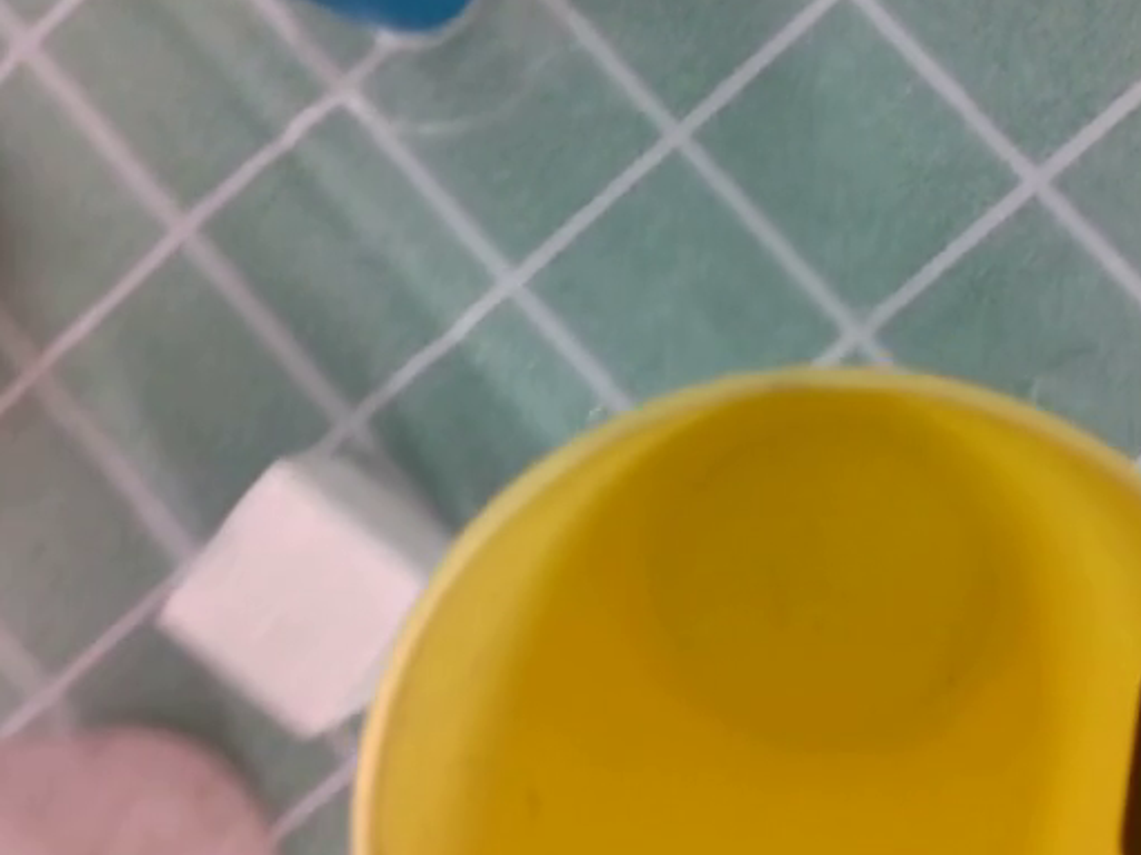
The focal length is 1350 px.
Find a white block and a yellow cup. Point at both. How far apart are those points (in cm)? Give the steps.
White block: pixel (300, 592), depth ≈ 24.0 cm
Yellow cup: pixel (827, 675), depth ≈ 16.3 cm
Difference across the image ≈ 8.6 cm
Depth difference = 24.0 − 16.3 = 7.7 cm
Total distance = √(difference across the image² + depth difference²) = √(8.6² + 7.7²) = 11.5 cm
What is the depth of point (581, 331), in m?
0.266
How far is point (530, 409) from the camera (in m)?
0.267
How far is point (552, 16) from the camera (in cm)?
26.7
